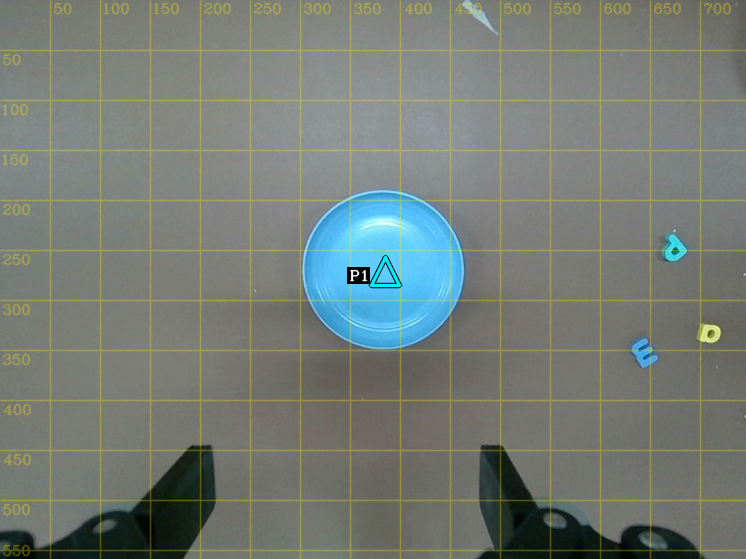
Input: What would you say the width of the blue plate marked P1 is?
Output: 0.198 m
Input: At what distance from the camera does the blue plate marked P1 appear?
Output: 0.570 m
